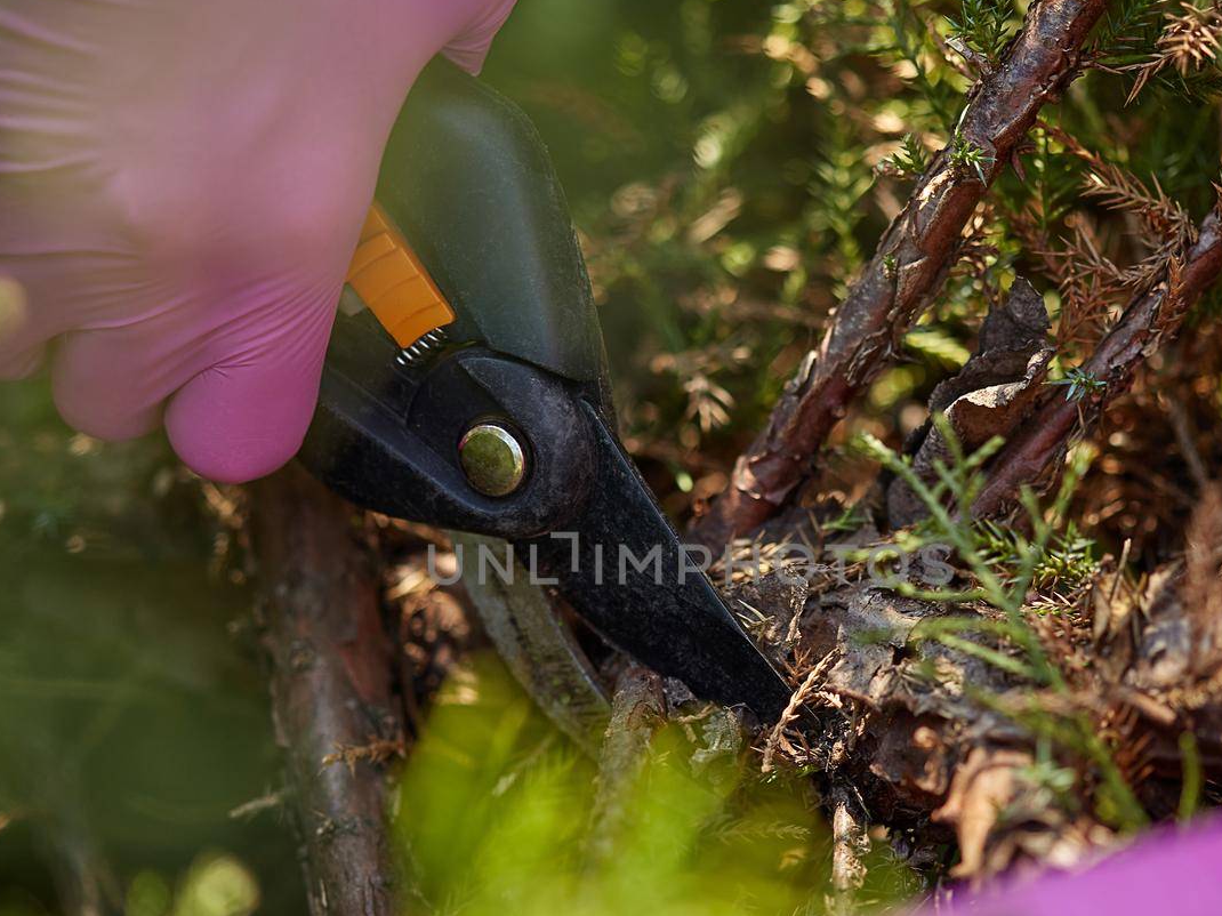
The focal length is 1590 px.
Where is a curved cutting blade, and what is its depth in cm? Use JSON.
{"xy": [652, 588], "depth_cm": 28.5}
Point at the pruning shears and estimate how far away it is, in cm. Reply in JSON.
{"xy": [509, 401], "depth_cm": 27.6}
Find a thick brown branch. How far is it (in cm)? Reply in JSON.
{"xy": [329, 708], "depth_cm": 31.6}
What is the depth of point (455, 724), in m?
0.321
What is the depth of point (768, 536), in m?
0.306
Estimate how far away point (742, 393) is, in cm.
35.3
